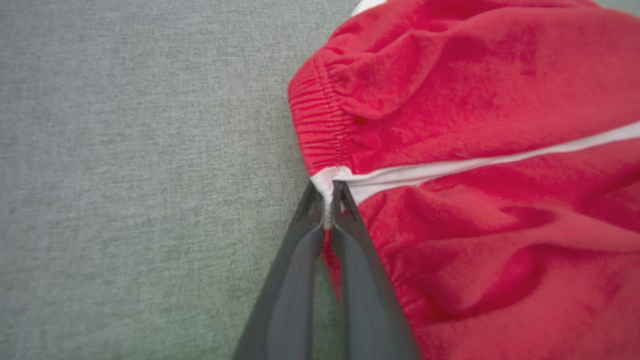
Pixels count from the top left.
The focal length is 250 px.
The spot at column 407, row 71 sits 8.9 centimeters from the camera.
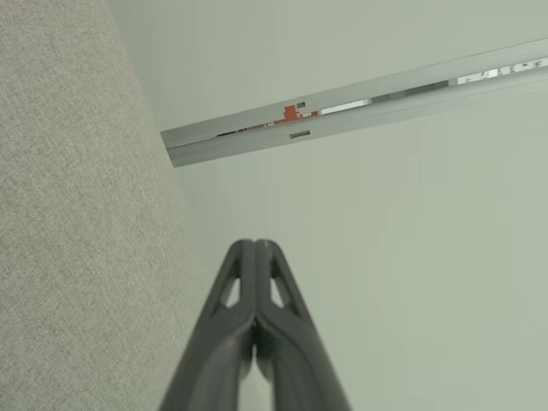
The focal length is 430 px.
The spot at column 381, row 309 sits 95.2 centimeters from the camera.
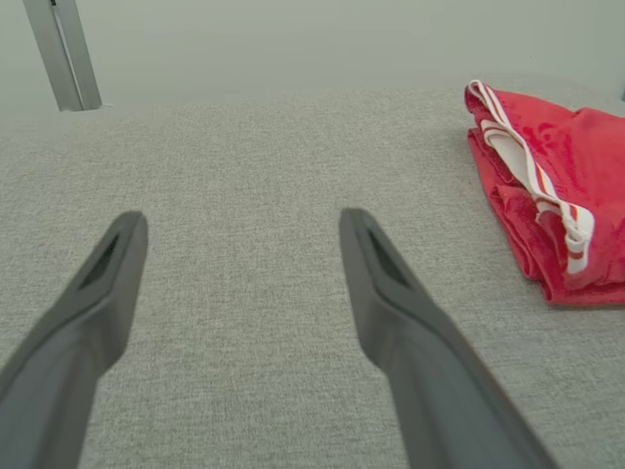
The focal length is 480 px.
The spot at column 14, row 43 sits 65.1 centimeters from the camera.
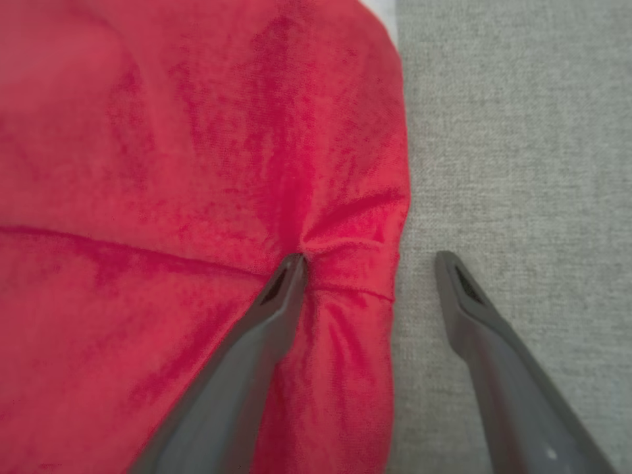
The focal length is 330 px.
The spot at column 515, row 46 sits 10.9 centimeters from the camera.
